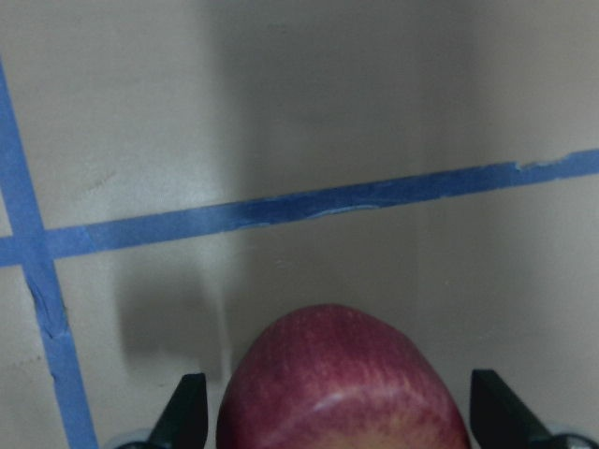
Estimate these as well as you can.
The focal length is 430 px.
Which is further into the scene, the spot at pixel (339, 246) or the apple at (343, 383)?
The spot at pixel (339, 246) is the more distant one.
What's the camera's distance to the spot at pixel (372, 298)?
It's 16.5 centimetres away.
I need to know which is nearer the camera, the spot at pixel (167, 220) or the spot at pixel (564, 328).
Closer: the spot at pixel (167, 220)
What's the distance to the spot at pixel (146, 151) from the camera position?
Roughly 14.3 centimetres.
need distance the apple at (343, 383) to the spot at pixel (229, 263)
They're about 5.7 centimetres apart.
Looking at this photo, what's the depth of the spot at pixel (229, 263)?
Roughly 15.4 centimetres from the viewpoint.
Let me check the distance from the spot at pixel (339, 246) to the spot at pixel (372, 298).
Around 2.5 centimetres, point to point.
